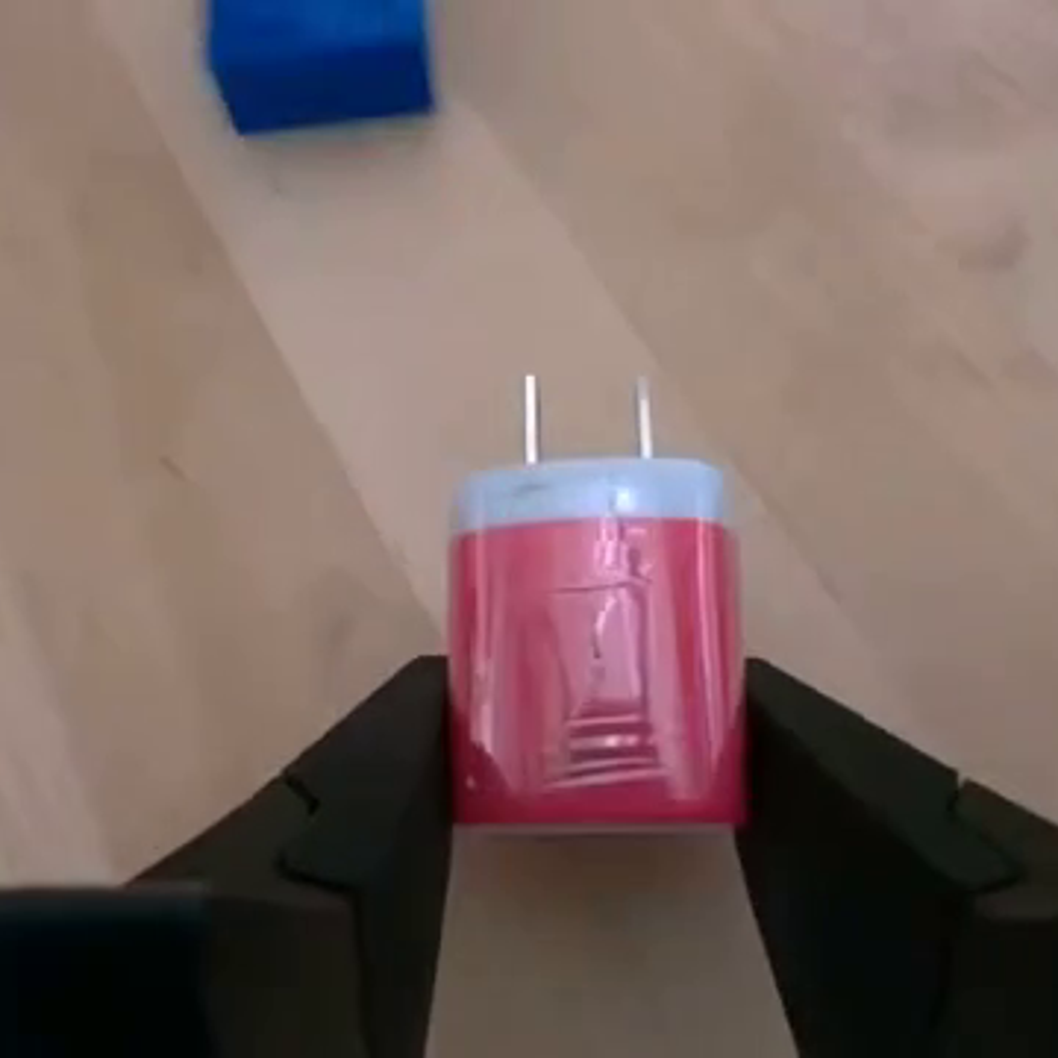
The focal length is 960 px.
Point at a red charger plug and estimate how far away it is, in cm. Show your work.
Location: (595, 627)
Edges: (598, 459), (598, 830)
Size in pixels = 830 - 459 = 371 px
Physical size ≈ 3.5 cm
Depth = focal length × physical size / size in pixels = 960 × 3.5 / 371 = 9.1 cm
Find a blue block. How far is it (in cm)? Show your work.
Location: (321, 60)
Edges: (210, 66), (427, 66)
Size in pixels = 427 - 210 = 217 px
Physical size ≈ 3.3 cm
Depth = focal length × physical size / size in pixels = 960 × 3.3 / 217 = 14.6 cm
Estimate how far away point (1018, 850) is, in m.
0.063
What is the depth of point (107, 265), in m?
0.151
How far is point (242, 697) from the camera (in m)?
0.123
